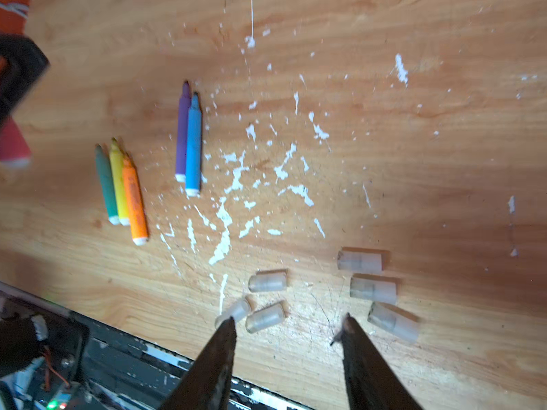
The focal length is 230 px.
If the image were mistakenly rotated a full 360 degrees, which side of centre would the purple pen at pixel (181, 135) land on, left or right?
left

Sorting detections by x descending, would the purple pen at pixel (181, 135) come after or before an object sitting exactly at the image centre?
after

